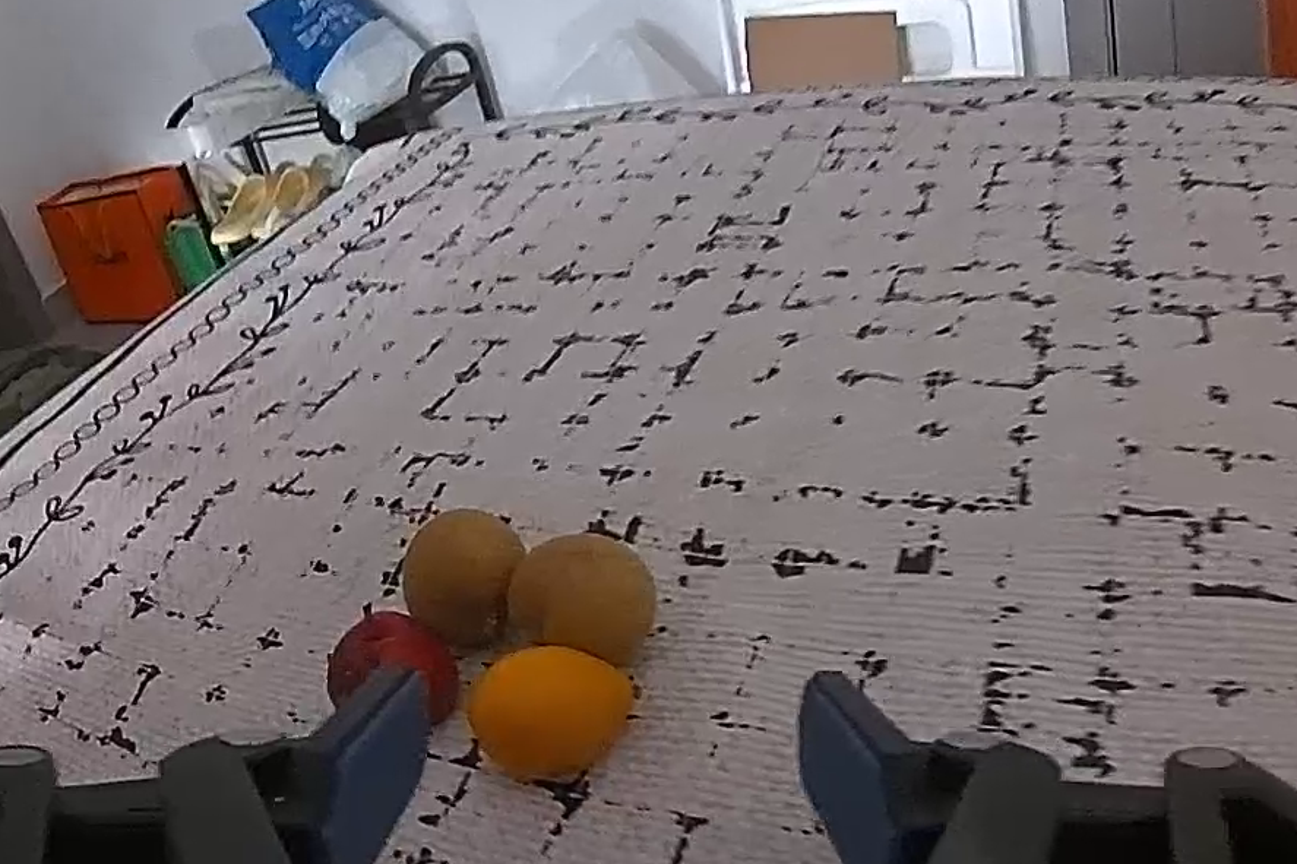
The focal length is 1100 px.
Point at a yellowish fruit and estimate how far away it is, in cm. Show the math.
Position in the image: (550, 706)
Endpoints: (496, 762), (599, 659)
Apparent span = sqrt((599 - 496)^2 + (762 - 659)^2) = 146 px
Physical span: about 2.6 cm
Depth = focal length * physical span / apparent span = 1100 * 2.6 / 146 = 19.6 cm
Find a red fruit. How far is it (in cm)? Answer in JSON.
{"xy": [388, 635], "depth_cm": 20.4}
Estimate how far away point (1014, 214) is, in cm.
31.8
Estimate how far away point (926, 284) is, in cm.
29.3
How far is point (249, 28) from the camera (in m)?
2.027
